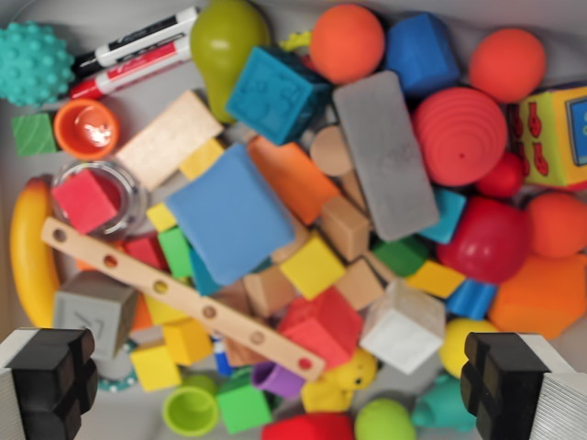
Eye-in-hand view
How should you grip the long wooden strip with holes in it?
Across its narrow width, near the middle

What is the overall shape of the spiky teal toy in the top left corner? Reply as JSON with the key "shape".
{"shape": "sphere"}

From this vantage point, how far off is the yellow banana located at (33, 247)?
424 millimeters

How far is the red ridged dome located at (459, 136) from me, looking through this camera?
373 millimeters

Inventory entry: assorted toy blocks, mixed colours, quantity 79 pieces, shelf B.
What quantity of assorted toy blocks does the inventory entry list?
79 pieces

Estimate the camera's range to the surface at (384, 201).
371 millimeters

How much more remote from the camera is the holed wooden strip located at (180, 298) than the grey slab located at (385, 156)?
60 millimeters

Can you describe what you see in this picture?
A gripper's two jaws are above a jumble of colourful toy blocks, balls, play fruit, cups and markers.

